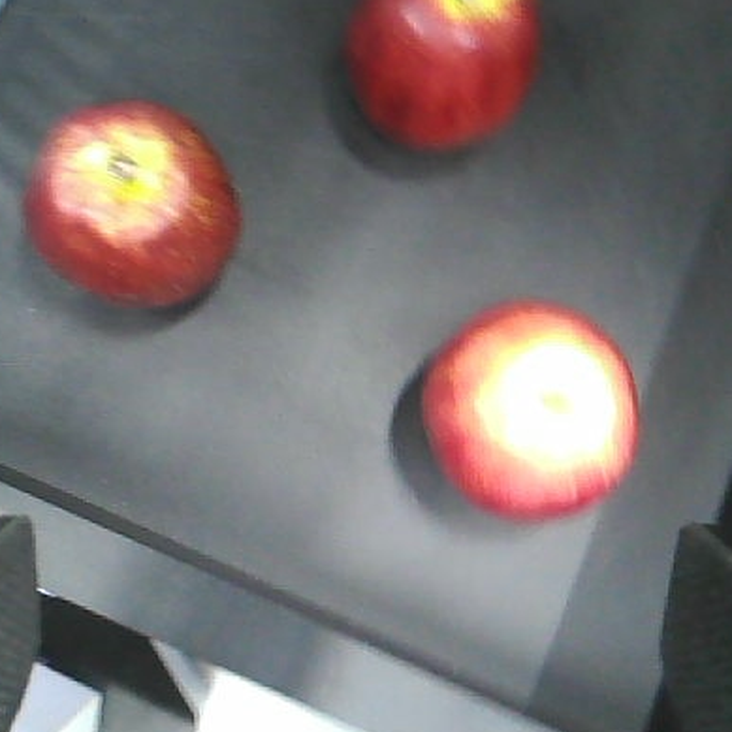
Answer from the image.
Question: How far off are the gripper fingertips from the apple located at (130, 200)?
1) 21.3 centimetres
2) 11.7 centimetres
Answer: 1

